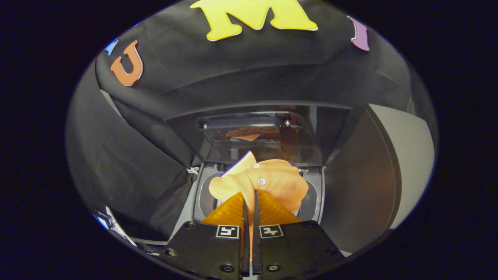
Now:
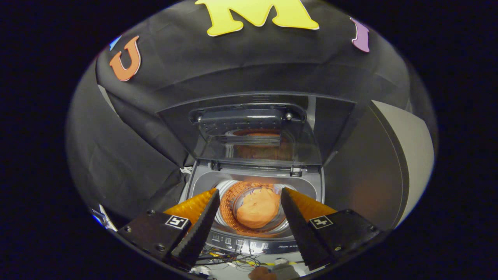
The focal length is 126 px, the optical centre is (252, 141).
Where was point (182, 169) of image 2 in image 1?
[188, 170]
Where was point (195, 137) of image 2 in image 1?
[200, 141]
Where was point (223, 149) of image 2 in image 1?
[228, 152]
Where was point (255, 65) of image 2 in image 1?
[256, 68]
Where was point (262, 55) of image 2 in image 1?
[263, 58]
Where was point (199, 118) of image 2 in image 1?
[205, 125]
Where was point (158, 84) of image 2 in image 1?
[162, 89]
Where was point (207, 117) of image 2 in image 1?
[212, 125]
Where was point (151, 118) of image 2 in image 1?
[157, 120]
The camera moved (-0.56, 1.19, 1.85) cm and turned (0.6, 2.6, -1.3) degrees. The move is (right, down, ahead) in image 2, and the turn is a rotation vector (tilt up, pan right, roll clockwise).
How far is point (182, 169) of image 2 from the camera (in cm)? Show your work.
In image 1: (188, 170)
Lens distortion: too large to triangulate
Estimated depth ≈ 108.8 cm
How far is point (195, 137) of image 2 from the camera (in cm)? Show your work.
In image 1: (200, 141)
Lens distortion: too large to triangulate
Estimated depth ≈ 25.0 cm
